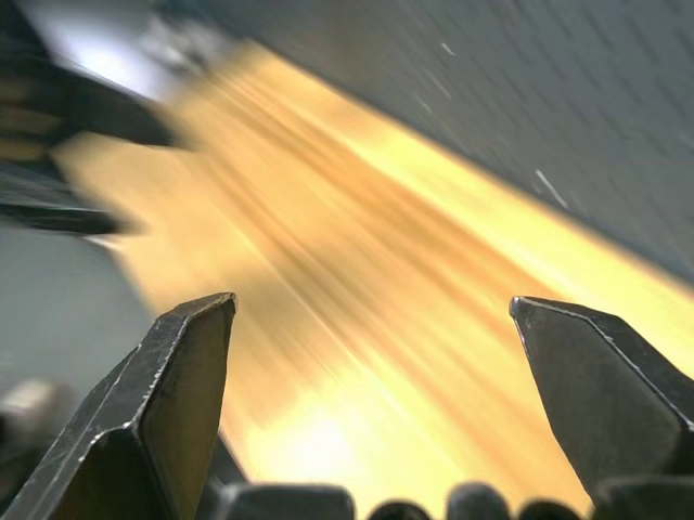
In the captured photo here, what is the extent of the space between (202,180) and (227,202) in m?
0.045

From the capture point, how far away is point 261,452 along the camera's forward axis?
9.94 inches

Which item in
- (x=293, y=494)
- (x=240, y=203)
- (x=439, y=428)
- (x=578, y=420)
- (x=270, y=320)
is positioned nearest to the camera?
(x=293, y=494)

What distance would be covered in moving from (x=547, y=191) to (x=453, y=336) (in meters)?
0.144

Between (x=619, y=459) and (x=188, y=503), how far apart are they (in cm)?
6.9

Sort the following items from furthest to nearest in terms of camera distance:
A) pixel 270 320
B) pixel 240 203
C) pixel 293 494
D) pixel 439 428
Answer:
pixel 240 203
pixel 270 320
pixel 439 428
pixel 293 494

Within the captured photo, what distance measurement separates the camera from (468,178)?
35.4 centimetres

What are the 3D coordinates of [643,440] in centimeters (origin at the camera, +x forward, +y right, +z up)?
(6.4, 4.5, -2.7)

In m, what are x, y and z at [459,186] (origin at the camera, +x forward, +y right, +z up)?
(0.350, 0.095, 0.060)

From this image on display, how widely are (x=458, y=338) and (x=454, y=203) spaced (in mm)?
117

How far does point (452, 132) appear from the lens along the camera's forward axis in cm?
37.3

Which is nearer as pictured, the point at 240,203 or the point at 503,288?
the point at 503,288

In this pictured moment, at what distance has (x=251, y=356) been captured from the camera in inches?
11.35

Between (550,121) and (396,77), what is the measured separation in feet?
0.495

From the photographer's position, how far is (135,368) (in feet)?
0.219

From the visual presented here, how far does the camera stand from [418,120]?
39.9cm

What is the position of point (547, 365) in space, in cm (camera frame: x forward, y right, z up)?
(9.1, 4.3, -2.2)

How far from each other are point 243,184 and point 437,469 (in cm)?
28.1

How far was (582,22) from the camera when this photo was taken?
0.235 meters

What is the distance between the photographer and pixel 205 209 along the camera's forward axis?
38.1cm

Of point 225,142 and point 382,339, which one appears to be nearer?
point 382,339

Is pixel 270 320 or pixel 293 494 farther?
pixel 270 320

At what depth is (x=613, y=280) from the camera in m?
0.282
